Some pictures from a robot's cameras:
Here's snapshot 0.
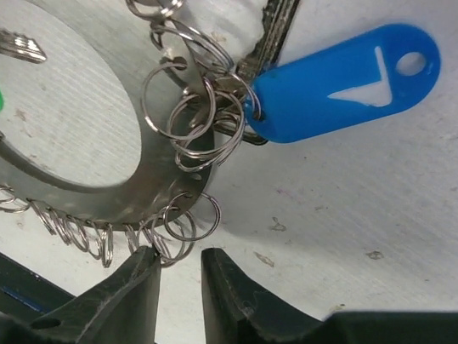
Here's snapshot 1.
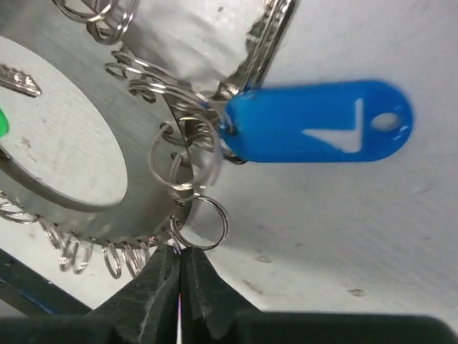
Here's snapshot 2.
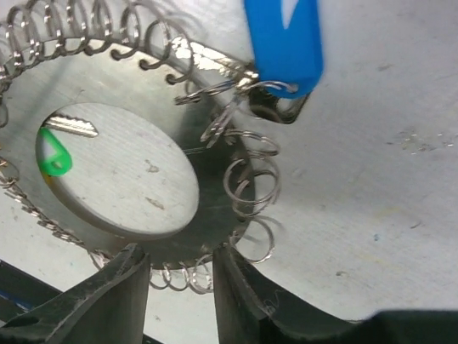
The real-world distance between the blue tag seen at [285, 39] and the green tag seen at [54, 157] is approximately 13 centimeters.
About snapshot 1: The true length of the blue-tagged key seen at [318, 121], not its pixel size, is 5 centimeters.
